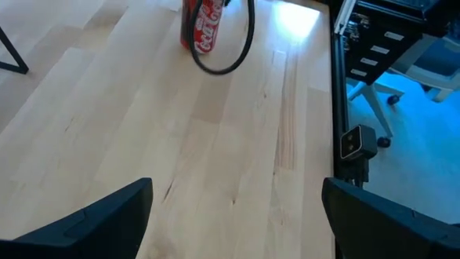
How would you describe where the red can is, relative to the fingers, on all three gripper axes?
Left 0.013 metres; up 0.097 metres; forward 0.359 metres
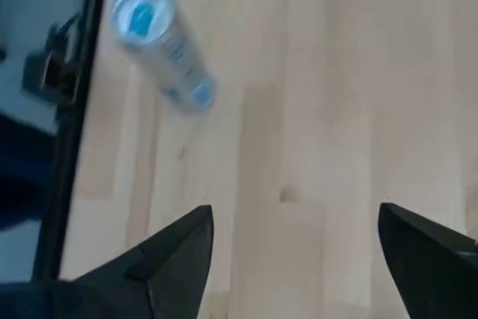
How would you describe where the can is, relative to the fingers, on all three gripper axes?
Left 0.094 metres; up 0.071 metres; forward 0.153 metres
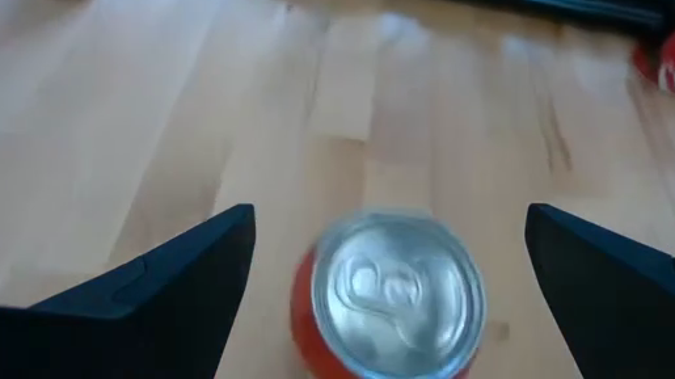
How would you describe where the Coke can @ (388, 299) is, relative to the fingers, on all three gripper axes?
Right 0.002 metres; down 0.033 metres; forward 0.009 metres
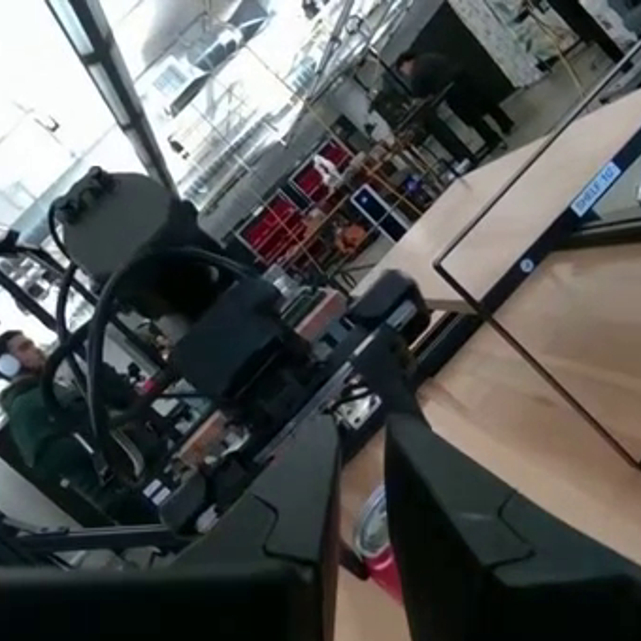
How would you describe where the red aluminium can is, relative to the fingers, on all three gripper axes?
Right 0.019 metres; down 0.135 metres; forward 0.142 metres
